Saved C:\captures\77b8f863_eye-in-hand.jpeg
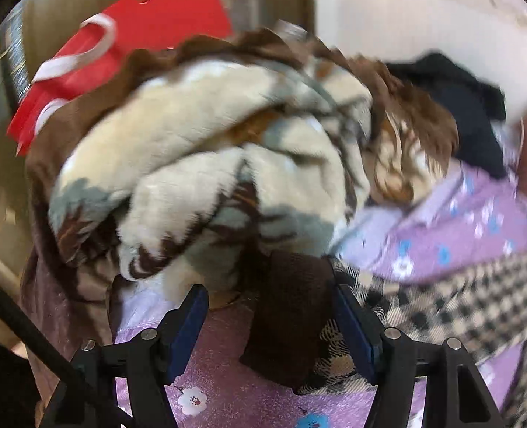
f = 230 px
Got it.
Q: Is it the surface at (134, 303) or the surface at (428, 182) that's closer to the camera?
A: the surface at (134, 303)
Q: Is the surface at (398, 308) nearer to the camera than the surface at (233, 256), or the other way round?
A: the surface at (233, 256)
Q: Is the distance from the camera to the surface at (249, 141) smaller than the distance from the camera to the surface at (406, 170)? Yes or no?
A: yes
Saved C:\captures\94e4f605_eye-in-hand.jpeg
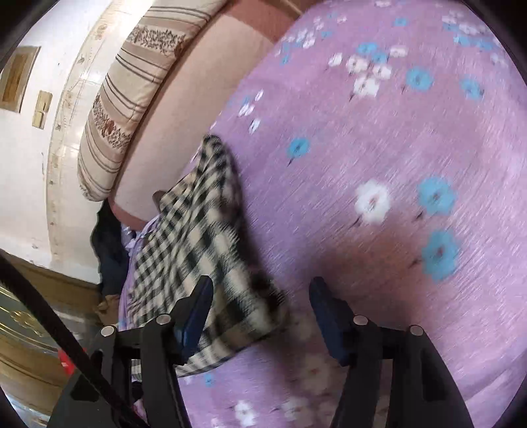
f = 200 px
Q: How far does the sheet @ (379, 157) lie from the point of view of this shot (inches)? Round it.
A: 4 in
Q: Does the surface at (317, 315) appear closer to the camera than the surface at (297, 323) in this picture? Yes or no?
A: yes
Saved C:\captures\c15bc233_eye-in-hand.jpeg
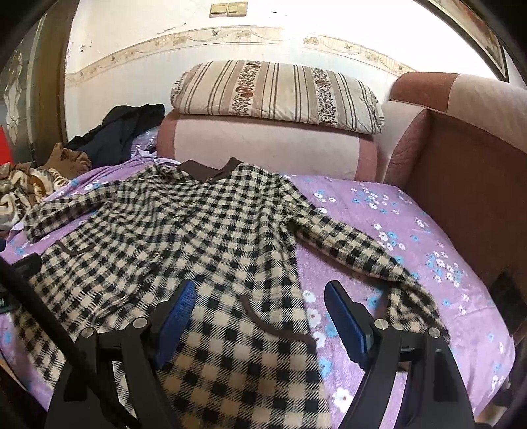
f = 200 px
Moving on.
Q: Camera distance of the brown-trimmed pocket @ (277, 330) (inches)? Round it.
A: 7 in
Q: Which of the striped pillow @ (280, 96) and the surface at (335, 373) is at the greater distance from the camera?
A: the striped pillow @ (280, 96)
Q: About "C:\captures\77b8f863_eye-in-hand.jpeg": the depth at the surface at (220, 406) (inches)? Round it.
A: 4 in
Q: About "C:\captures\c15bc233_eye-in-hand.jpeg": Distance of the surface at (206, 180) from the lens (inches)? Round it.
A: 18 in
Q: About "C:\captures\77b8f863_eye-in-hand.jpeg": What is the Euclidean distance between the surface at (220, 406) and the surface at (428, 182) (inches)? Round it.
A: 13 in
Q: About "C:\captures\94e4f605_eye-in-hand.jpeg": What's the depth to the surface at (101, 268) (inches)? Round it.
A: 26 in
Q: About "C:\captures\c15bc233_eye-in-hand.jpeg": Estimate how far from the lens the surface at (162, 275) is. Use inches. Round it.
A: 9 in
